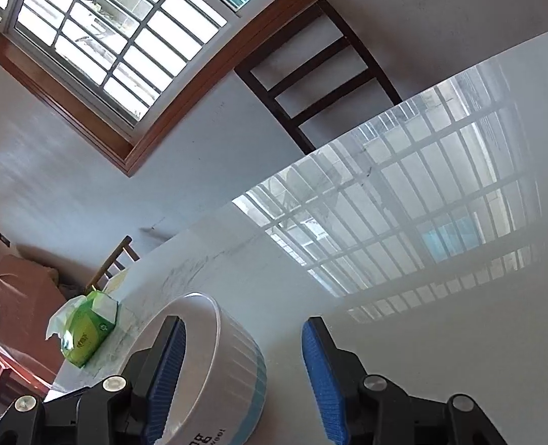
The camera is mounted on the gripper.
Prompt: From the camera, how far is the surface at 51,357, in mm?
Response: 1657 millimeters.

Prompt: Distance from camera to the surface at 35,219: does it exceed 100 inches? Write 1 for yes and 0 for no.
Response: 0

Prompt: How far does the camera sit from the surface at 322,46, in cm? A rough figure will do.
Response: 74 centimeters.

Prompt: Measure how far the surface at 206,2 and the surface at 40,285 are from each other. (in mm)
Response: 2173 millimeters.

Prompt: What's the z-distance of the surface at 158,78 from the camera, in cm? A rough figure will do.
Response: 111 centimeters.

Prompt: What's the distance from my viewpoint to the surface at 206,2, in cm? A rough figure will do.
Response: 79 centimeters.

